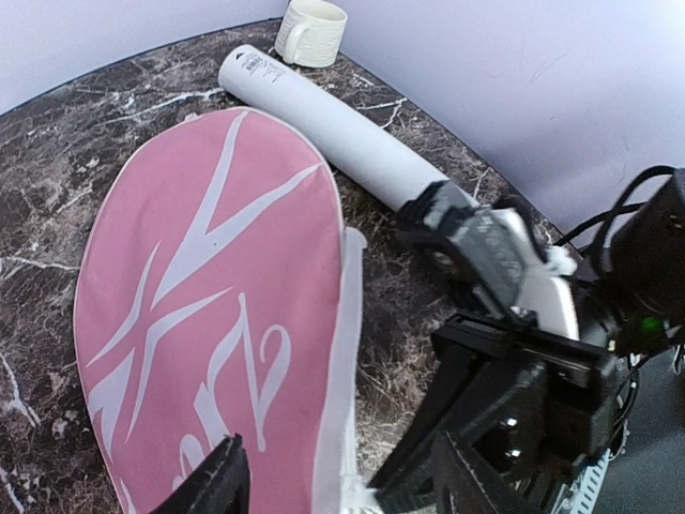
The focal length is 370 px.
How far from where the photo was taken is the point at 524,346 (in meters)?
0.146

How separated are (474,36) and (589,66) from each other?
189 mm

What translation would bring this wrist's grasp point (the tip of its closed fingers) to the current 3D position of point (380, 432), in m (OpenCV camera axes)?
(0.036, 0.087, 0.182)

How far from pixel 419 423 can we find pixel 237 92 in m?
0.398

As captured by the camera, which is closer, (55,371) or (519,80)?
(55,371)

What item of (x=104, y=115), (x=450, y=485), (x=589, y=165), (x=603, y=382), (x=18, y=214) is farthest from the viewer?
(x=589, y=165)

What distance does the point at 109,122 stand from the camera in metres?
0.348

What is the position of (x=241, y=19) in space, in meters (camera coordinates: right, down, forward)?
(-0.167, -0.432, 0.556)

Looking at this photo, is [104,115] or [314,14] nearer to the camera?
[104,115]

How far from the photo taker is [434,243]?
13.0 cm

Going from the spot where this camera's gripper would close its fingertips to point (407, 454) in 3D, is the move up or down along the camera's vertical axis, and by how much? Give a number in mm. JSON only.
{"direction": "down", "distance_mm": 27}

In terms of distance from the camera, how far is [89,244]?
256 millimetres

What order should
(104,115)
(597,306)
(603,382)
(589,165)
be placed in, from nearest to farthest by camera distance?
1. (603,382)
2. (597,306)
3. (104,115)
4. (589,165)

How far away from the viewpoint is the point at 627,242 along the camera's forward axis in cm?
14.8

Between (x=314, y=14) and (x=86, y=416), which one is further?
(x=314, y=14)

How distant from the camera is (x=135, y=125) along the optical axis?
357 millimetres

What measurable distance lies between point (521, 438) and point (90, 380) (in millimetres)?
266

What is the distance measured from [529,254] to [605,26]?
499 mm

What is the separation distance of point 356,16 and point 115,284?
2.055 ft

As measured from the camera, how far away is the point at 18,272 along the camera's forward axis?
9.35 inches

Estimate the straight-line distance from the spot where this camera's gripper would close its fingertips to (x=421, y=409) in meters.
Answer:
0.069

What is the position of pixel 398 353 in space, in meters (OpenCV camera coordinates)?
(0.058, 0.085, 0.316)

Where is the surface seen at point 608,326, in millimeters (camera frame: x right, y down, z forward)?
(144, 35, 152)

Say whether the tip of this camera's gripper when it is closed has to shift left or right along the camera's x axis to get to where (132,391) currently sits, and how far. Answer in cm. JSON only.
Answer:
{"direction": "left", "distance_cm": 13.5}

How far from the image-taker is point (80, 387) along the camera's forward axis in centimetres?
21.8

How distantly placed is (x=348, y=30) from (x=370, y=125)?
38.7cm

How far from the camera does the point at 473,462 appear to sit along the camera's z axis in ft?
0.231
